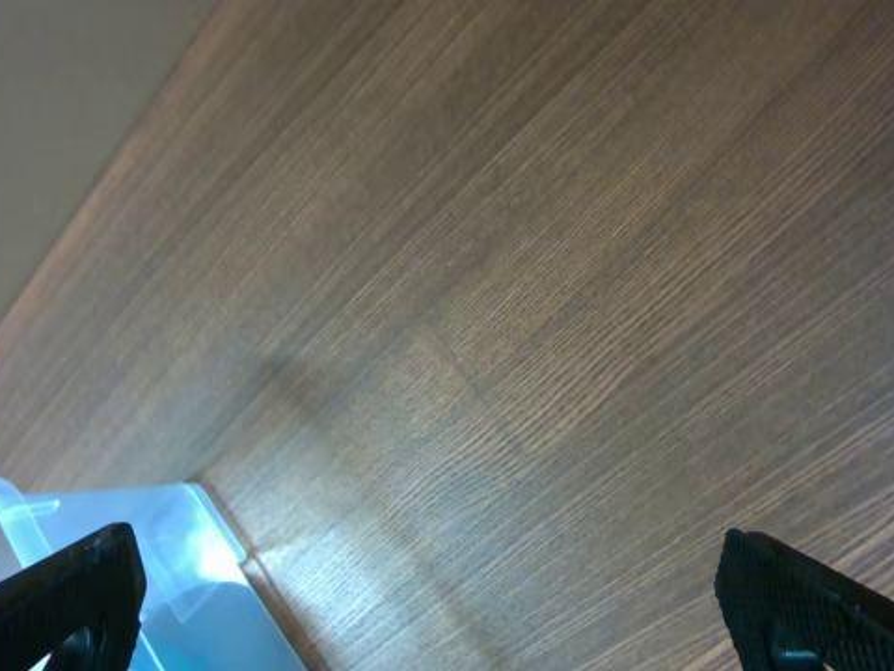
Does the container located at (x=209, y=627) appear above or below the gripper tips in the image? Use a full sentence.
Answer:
In the image, the container located at (x=209, y=627) is below the gripper tips.
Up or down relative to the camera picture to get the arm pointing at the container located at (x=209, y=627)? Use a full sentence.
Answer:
To line up on the container located at (x=209, y=627), the camera view shows the gripper should go down.
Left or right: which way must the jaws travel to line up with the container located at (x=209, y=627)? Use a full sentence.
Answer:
Aligning the TCP with the container located at (x=209, y=627) requires a shift to the left.
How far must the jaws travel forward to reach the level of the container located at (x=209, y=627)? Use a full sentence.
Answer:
Ignoring sideways offset, the container located at (x=209, y=627) is ahead of the fingertips along the tool axis by 167 millimetres.
